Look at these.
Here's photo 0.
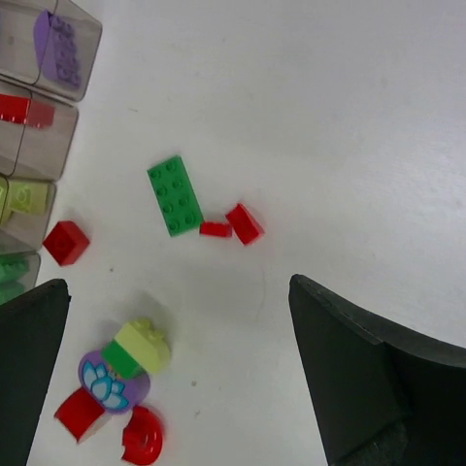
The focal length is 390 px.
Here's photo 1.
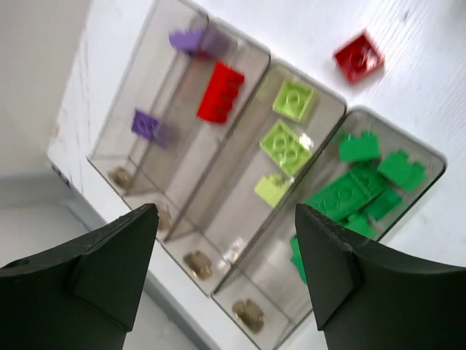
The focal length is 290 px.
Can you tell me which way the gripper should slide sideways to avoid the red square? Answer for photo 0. right
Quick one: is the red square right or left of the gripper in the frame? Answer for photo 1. right
